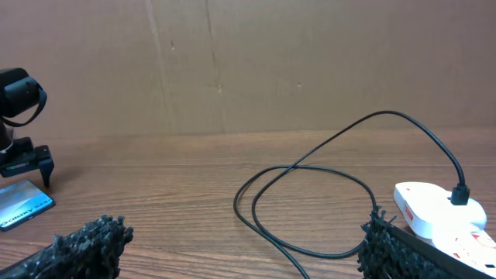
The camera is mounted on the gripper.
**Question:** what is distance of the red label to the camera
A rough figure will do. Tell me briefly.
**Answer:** Roughly 0.30 metres from the viewpoint.

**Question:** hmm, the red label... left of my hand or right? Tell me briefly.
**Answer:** Right, as far as I can tell.

